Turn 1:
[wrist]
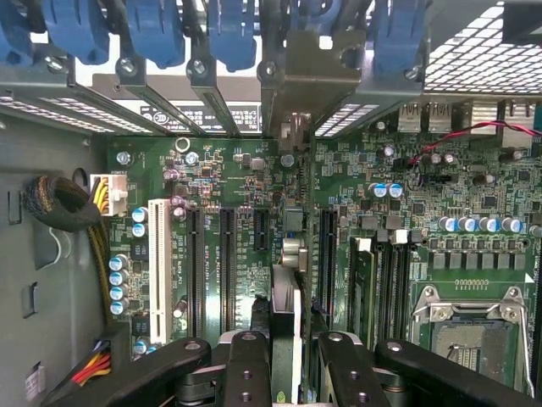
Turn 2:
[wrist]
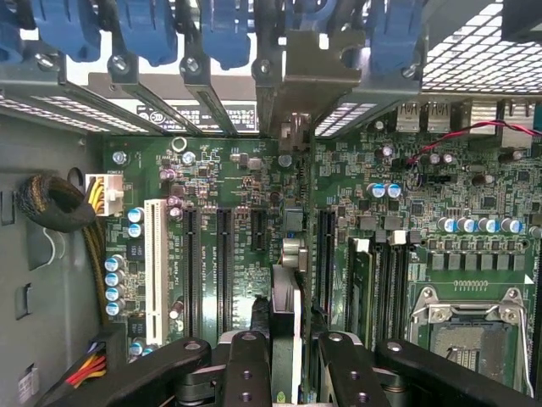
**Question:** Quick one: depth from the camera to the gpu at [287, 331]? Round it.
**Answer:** ~5 in

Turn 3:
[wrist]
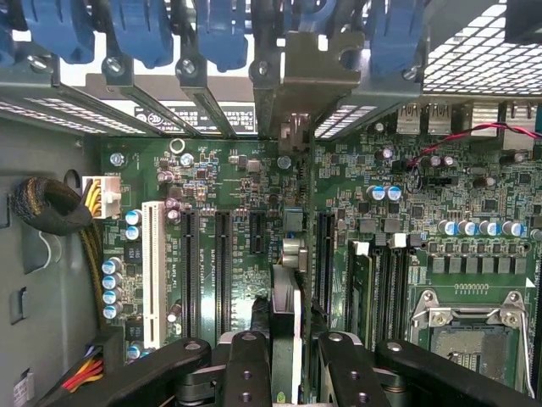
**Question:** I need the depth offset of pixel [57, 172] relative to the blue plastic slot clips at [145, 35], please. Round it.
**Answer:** ~4 in

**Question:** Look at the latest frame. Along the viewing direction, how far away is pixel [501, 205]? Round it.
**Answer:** ~8 in

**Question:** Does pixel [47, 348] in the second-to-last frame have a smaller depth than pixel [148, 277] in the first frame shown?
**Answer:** Yes

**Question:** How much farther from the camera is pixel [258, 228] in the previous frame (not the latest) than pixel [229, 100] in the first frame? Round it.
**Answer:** 3 in

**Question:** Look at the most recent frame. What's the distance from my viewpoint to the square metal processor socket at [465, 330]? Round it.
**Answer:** ~8 in

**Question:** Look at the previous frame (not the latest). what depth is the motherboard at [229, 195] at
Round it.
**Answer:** ~8 in

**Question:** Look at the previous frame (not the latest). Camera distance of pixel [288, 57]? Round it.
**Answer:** ~4 in

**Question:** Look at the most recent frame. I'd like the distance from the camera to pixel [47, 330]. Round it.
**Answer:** ~6 in

